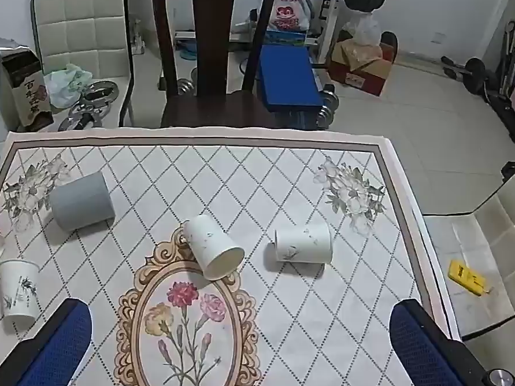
Operator: Looking at a see-through print of this image from behind, is the grey cup at (81, 201) to the left or right of the small white cup at (215, 251)?
Robot: Right.
Operator: If the robot finishes with the grey cup at (81, 201) and moves on to the small white cup at (215, 251), is its sideways motion in the image to the right or left?
Robot: Right.
